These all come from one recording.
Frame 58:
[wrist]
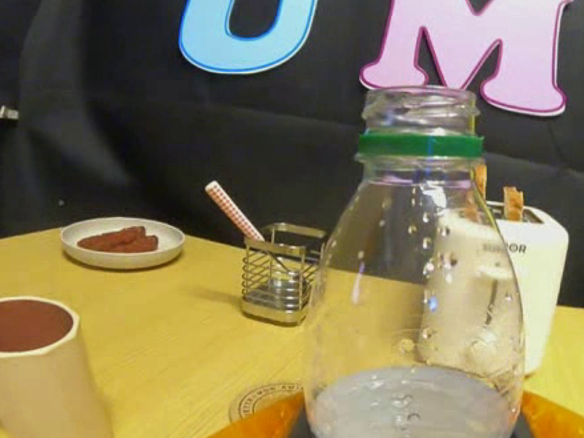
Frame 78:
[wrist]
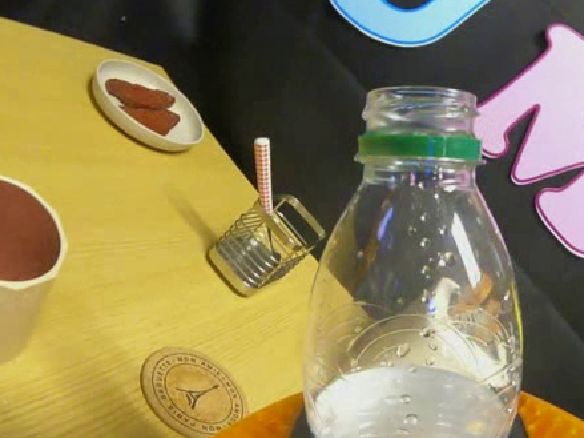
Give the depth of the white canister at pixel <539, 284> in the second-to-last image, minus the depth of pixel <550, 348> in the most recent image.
-28.7 centimeters.

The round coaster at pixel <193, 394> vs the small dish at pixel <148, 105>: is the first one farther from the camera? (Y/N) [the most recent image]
N.

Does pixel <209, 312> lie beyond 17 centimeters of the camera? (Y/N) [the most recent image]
Y.

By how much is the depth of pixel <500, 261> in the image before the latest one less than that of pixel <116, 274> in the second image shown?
28.9 centimeters.

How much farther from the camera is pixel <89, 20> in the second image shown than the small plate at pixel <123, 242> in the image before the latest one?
24.3 centimeters.

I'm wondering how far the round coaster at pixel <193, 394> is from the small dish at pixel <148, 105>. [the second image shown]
Approx. 54.4 centimeters.

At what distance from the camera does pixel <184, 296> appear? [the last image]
Approx. 40.6 centimeters.

